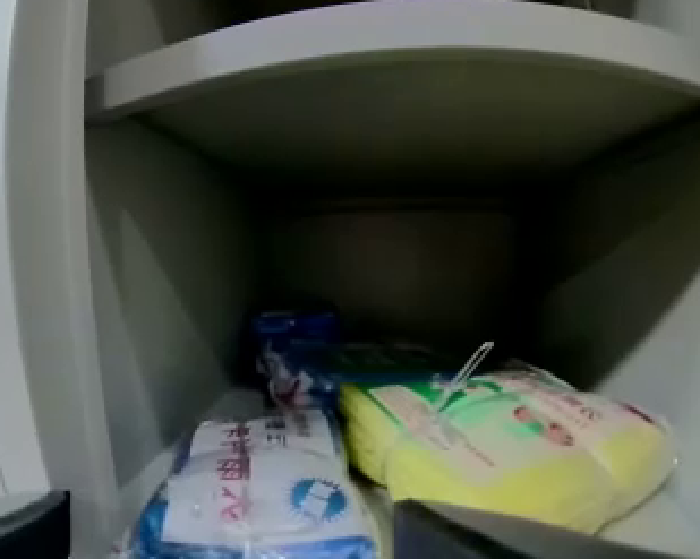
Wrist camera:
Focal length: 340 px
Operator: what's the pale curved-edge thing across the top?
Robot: It's a shelf board.
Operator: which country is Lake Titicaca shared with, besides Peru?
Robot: Lake Titicaca is shared with Bolivia.
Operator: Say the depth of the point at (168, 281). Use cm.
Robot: 20.1 centimeters
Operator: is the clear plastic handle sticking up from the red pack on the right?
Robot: The pack on the right is yellow, not red.
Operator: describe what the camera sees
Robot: A few plastic-wrapped packs sit in a dim compartment with pale side walls and a curved-front shelf above, with dark gripper parts at the bottom edge.
